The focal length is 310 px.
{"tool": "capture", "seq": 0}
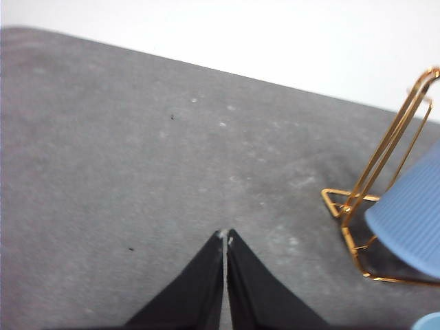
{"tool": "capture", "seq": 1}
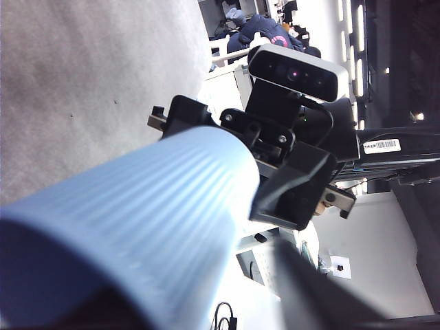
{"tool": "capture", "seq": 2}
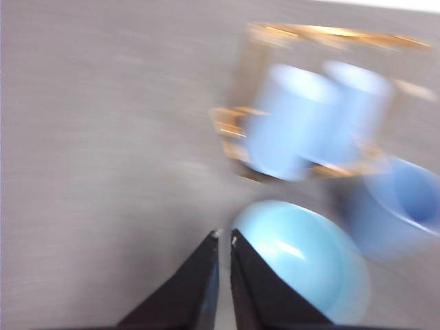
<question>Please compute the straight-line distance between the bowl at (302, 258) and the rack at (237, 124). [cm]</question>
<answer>22.2 centimeters</answer>
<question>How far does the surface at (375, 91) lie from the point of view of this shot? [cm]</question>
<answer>34.5 centimeters</answer>
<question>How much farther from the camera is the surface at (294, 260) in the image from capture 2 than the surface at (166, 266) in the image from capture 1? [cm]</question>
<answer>28.0 centimeters</answer>
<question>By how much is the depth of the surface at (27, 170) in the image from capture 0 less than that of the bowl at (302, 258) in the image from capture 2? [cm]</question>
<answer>6.4 centimeters</answer>
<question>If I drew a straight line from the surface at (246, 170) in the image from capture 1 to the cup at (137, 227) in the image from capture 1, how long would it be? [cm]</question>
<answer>8.4 centimeters</answer>
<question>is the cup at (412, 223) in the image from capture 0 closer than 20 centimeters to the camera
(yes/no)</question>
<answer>no</answer>
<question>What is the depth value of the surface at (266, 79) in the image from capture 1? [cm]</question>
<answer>22.2 centimeters</answer>
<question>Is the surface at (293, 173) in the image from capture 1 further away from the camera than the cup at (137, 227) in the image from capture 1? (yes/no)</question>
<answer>yes</answer>
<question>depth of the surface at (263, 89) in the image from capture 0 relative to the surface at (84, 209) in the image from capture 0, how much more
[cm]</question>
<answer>39.6 centimeters</answer>
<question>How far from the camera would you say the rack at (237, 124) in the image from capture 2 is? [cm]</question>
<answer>48.3 centimeters</answer>
